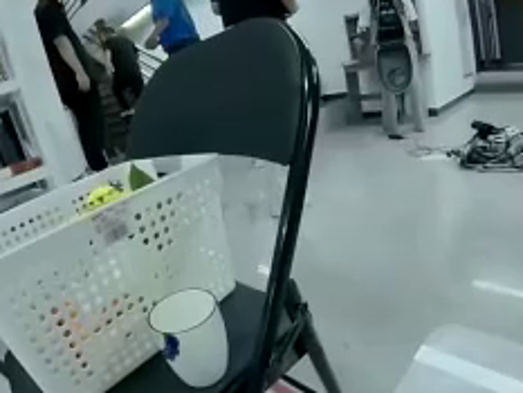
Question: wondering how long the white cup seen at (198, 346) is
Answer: ~10.8 centimeters.

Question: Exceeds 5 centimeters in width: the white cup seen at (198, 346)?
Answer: Yep.

